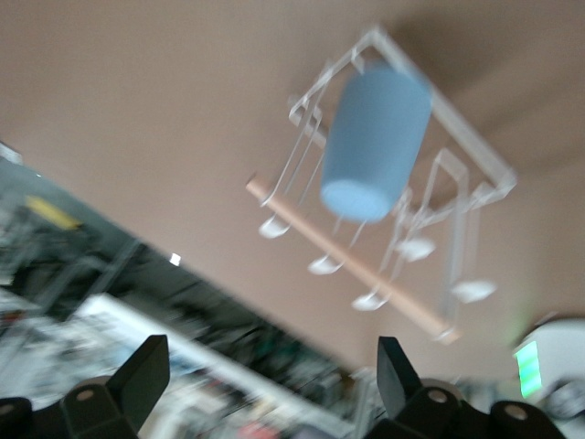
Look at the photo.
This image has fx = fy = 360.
Which is farther away in this picture, the point at (11, 150) or the point at (425, 48)? Tell me briefly.
Answer: The point at (11, 150) is further.
500mm — is the point at (547, 71) closer than that to the camera? Return a boolean.
Answer: true
Camera distance of the point at (264, 75) in millimeters? Tell me briefly.
Answer: About 390mm from the camera.
